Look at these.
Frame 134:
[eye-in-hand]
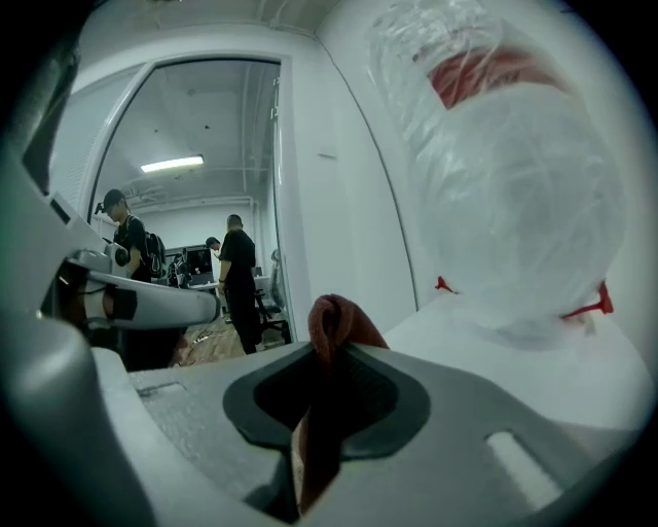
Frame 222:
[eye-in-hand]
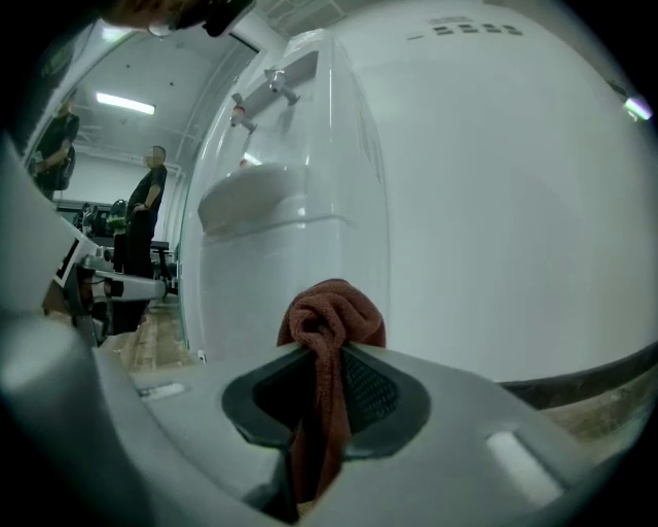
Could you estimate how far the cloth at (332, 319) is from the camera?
Approx. 9.9 cm
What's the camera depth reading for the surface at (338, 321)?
Approx. 10.0 cm
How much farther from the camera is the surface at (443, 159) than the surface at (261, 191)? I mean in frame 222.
Approx. 12.2 cm
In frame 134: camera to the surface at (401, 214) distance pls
Approx. 40.8 cm
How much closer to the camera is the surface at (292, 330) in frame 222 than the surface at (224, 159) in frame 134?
244.2 cm
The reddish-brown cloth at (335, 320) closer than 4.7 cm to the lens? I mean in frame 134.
No
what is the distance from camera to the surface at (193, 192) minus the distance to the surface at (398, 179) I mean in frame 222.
Approx. 22.6 cm
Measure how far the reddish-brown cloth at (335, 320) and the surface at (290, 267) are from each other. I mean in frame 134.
Approx. 47.7 cm
